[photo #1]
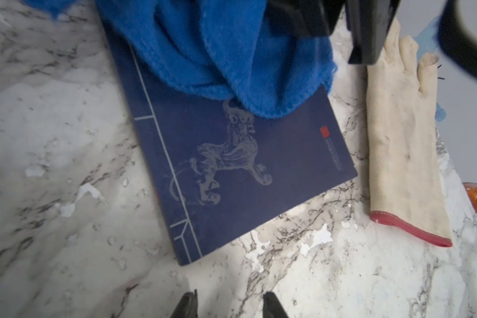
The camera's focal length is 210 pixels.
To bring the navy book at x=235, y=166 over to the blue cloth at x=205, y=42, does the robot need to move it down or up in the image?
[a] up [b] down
[a]
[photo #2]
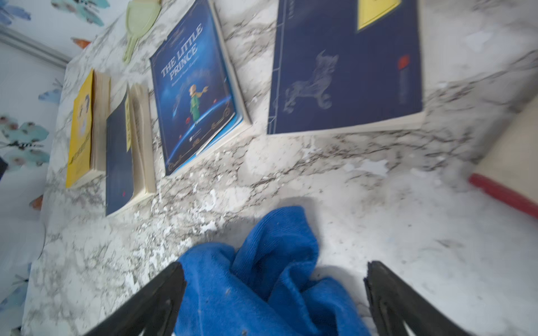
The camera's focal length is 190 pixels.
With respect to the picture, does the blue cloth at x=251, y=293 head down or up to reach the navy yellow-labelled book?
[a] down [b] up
[b]
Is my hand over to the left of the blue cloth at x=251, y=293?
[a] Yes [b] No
[b]
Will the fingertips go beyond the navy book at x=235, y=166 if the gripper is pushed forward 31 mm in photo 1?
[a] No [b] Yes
[a]
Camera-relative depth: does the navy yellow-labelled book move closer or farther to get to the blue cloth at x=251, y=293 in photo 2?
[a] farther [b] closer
[b]
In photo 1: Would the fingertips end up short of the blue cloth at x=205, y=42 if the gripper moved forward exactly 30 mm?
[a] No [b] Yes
[b]
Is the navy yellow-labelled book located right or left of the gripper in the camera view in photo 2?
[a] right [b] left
[b]
